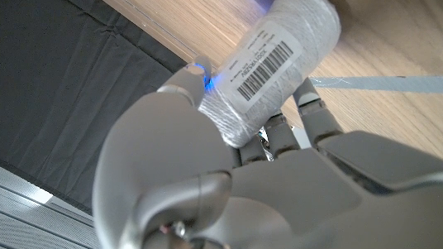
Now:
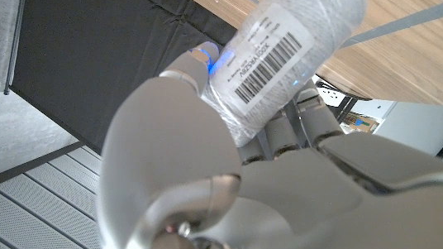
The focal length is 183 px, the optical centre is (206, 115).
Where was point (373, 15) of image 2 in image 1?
hidden
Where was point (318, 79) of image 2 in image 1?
hidden
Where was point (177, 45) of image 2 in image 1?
[109, 55]
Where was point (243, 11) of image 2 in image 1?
[168, 39]
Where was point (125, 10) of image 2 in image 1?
[45, 12]
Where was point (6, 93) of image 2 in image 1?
out of view
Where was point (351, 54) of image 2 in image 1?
hidden
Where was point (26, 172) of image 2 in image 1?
out of view
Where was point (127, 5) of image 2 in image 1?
[48, 7]
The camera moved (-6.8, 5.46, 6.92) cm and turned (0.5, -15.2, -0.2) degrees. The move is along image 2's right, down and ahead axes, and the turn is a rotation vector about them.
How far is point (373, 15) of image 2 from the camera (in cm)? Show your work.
In image 1: hidden, so can't triangulate
Depth ≈ 26.3 cm
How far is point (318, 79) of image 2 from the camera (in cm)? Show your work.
In image 1: hidden, so can't triangulate
Depth ≈ 61.5 cm
